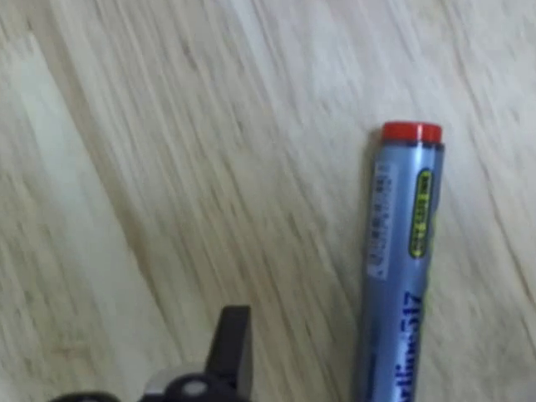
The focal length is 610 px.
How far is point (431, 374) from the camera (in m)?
0.191
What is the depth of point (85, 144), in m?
0.177
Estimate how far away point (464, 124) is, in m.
0.181
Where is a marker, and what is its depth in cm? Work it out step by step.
Position in the image: (406, 175)
Endpoints: (363, 291), (425, 298)
Size in the image = sqrt((425 - 363)^2 + (298 - 291)^2) = 62 px
True size ≈ 1.7 cm
Depth = focal length * true size / size in the image = 610 * 1.7 / 62 = 16.7 cm
